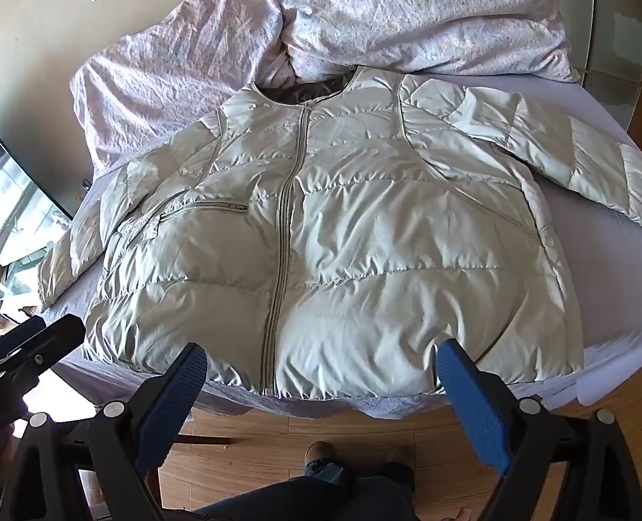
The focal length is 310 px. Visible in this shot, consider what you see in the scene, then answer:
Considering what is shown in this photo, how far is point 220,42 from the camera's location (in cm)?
44.9

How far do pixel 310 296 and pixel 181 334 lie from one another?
0.378ft

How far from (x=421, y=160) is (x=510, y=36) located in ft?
1.11

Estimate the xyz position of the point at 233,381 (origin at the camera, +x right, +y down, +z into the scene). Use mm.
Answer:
(-71, 98, 227)

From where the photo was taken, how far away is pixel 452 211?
254 mm

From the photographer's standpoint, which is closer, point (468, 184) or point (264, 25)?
point (468, 184)

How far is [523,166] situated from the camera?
27.8 centimetres

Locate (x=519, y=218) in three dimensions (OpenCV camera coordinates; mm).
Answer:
(183, -38, 237)

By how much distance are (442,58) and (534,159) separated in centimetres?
27.4

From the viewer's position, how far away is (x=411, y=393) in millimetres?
180

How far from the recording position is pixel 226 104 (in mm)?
507

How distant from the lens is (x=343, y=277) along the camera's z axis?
24.1 centimetres

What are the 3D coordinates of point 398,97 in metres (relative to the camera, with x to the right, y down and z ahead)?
(0.124, -0.263, 0.433)

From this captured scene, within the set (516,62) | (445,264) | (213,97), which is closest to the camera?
(445,264)

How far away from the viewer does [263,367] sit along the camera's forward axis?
0.23 meters

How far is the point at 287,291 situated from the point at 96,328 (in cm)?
22.5

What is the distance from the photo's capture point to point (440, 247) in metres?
0.22

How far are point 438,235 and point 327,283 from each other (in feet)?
0.32

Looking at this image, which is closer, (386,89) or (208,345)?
(208,345)

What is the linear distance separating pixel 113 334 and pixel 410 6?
619 millimetres

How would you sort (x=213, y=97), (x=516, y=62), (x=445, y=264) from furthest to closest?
(x=213, y=97), (x=516, y=62), (x=445, y=264)

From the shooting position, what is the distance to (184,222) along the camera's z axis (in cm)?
30.0

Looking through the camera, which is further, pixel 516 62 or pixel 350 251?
pixel 516 62
